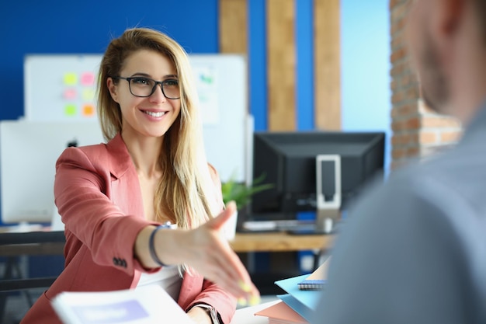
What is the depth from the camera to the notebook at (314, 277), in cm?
104.1
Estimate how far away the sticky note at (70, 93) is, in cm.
445.3
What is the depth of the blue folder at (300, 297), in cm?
101.6
